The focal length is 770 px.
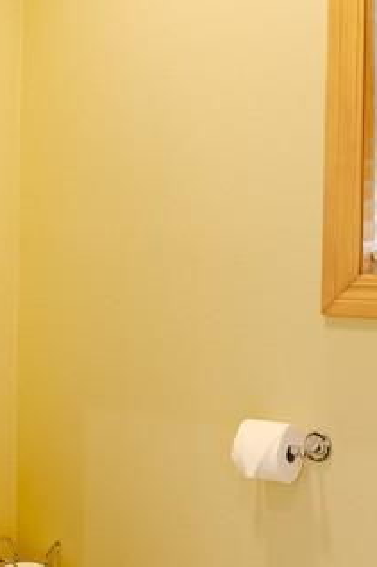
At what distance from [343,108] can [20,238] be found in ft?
3.60

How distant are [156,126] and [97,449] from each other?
88 cm

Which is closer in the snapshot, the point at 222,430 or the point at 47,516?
the point at 222,430

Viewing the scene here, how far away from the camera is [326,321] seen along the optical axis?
168 centimetres

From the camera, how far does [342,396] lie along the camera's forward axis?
5.42 ft

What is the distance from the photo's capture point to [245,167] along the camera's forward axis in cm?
181

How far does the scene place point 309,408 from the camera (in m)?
1.70

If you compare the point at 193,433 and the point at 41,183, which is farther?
the point at 41,183

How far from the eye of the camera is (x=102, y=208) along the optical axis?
82.9 inches

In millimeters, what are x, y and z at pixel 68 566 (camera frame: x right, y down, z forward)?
(-336, 799, 2193)

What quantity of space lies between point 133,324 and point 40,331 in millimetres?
368

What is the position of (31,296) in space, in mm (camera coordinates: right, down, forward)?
(-453, 39, 2294)

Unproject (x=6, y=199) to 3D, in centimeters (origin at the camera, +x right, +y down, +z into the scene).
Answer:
(-52, -24, 231)

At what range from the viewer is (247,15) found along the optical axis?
5.94 feet

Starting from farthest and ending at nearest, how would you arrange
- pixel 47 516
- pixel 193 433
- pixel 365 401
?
pixel 47 516
pixel 193 433
pixel 365 401

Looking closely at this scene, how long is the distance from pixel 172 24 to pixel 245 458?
1075 mm

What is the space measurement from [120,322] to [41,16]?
92 cm

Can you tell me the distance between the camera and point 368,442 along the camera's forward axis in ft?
5.28

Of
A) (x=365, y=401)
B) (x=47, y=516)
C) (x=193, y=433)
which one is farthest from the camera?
(x=47, y=516)

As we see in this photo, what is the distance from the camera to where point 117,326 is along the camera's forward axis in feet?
6.79

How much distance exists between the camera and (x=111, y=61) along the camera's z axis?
2.09 m

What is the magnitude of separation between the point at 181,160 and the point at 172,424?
663 mm
